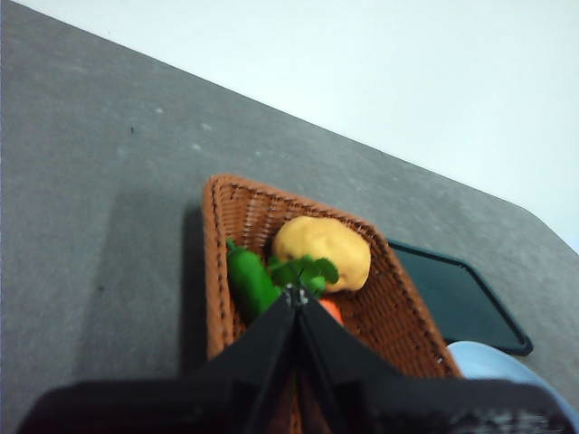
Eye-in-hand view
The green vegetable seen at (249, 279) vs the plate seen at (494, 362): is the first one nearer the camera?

yes

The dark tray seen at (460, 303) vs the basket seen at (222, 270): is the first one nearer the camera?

no

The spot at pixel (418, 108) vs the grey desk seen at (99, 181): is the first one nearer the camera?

no

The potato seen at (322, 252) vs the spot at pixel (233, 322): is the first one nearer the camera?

no

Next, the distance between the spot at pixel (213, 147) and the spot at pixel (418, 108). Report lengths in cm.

51.9cm

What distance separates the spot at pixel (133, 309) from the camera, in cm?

28.6cm

